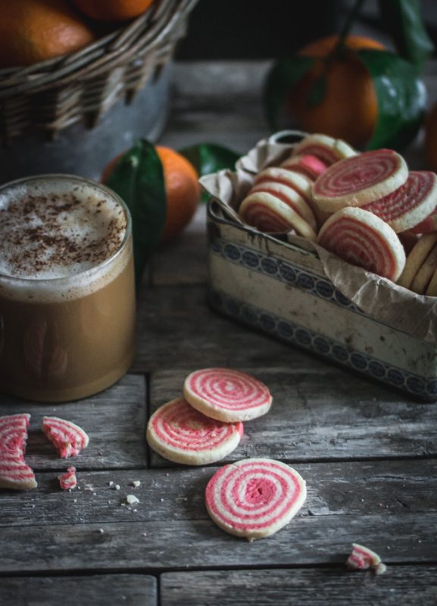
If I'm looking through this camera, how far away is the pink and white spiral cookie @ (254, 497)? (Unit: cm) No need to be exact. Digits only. 62
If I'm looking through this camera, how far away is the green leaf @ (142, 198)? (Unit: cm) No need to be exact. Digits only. 72
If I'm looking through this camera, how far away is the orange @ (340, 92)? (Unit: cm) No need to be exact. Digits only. 82
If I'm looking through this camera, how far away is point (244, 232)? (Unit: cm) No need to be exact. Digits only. 68
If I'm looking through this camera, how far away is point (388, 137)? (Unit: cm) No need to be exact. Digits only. 82
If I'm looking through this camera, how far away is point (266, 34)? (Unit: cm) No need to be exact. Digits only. 103
